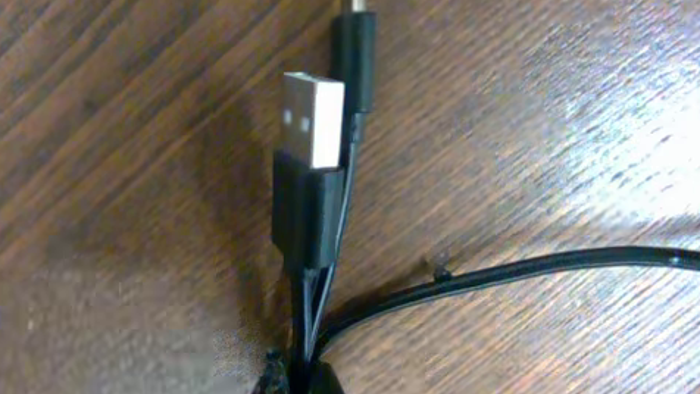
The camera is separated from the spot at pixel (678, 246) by 4.2 in.
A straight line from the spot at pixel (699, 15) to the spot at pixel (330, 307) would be 3.6 in long.
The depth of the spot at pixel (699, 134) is 4.0 in.
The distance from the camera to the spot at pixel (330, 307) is 3.8 in.
